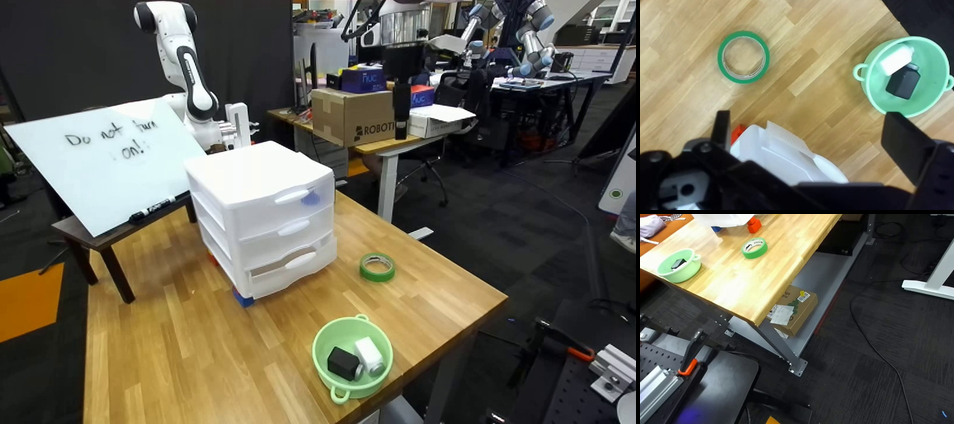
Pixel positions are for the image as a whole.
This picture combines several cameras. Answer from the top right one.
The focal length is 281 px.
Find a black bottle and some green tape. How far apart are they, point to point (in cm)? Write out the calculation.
Black bottle: at (903, 82), depth ≈ 54.0 cm
Green tape: at (765, 57), depth ≈ 52.7 cm
Offset across the image ≈ 27.0 cm
Depth offset = 54.0 - 52.7 = 1.3 cm
Straight-line distance = √(offset across the image² + depth offset²) = √(27.0² + 1.3²) = 27.0 cm
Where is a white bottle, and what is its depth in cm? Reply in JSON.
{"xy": [895, 59], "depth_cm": 53.1}
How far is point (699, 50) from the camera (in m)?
0.548
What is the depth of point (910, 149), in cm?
13.3
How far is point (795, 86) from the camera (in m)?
0.575
